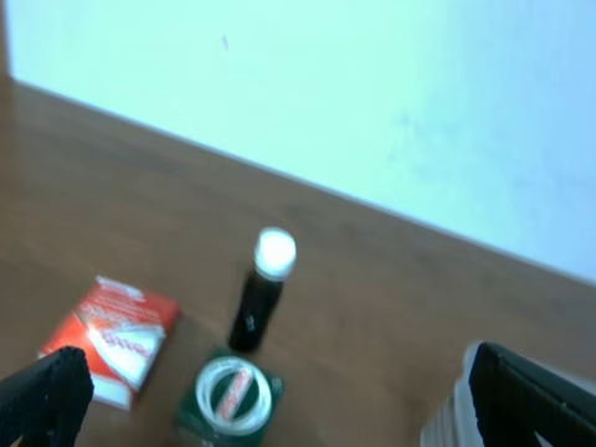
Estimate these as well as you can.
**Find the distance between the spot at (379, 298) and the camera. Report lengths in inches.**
18.7in.

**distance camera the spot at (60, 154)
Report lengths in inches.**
About 20.0in.

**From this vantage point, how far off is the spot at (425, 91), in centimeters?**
It's about 56.0cm away.

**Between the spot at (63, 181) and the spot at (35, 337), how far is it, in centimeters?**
Somewhere around 22.8cm.

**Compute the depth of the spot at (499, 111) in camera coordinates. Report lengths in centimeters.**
56.0cm or so.

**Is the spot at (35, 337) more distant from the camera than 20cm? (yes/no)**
yes

